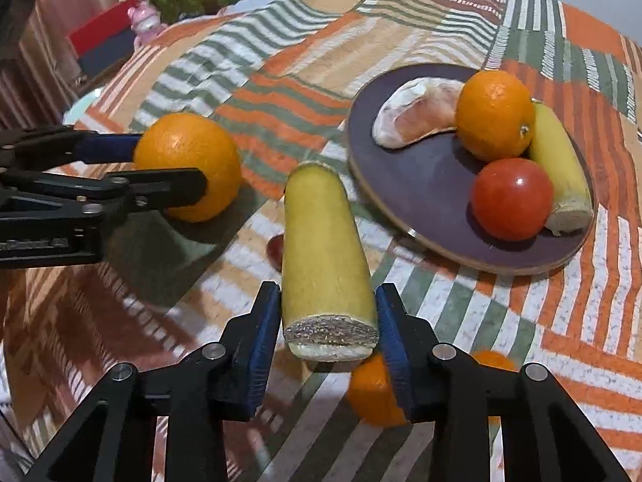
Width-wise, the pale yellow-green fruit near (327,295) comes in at 0.03 meters.
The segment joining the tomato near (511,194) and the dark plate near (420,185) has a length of 0.06 meters.
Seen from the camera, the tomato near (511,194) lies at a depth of 0.14 meters.
